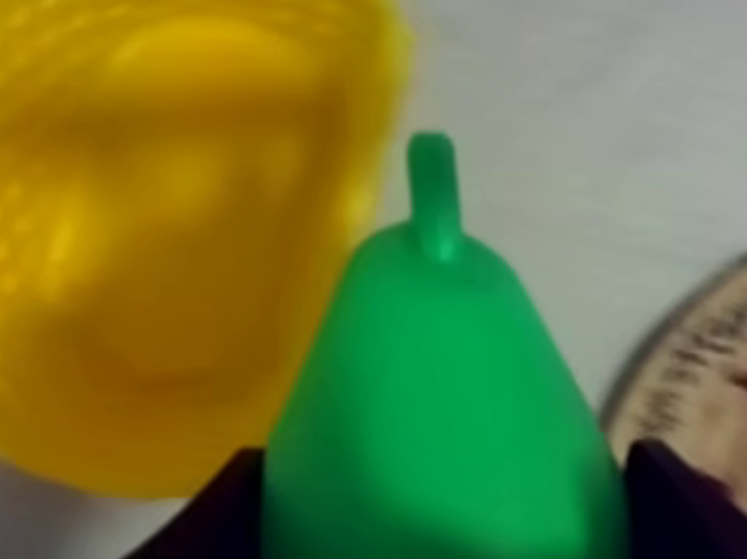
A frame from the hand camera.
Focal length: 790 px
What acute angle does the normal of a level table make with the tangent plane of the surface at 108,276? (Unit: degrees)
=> 87°.
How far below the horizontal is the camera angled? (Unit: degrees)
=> 85°.
